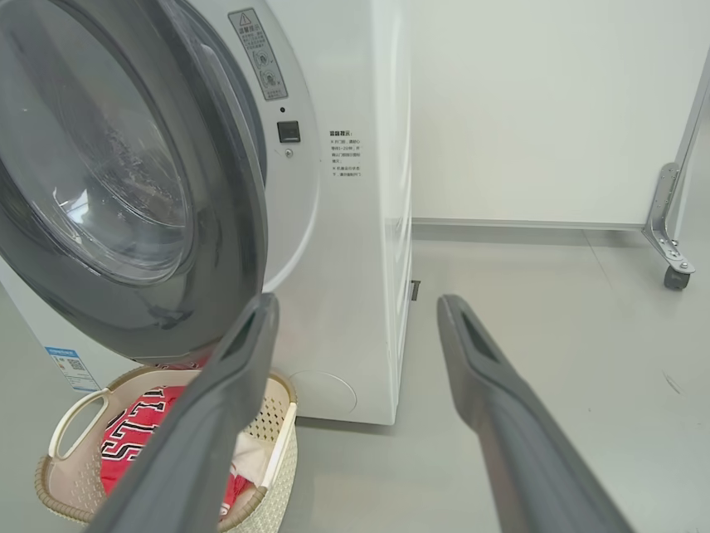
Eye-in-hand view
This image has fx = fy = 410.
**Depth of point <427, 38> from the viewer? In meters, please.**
Around 0.843 m.

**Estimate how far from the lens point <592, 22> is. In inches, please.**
The camera is 30.5 in from point <592, 22>.

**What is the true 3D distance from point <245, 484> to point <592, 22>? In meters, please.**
~0.994 m

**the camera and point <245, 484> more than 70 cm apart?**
No

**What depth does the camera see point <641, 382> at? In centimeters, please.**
About 68.9 cm.

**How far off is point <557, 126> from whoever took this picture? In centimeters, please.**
It's roughly 89.9 cm from the lens.

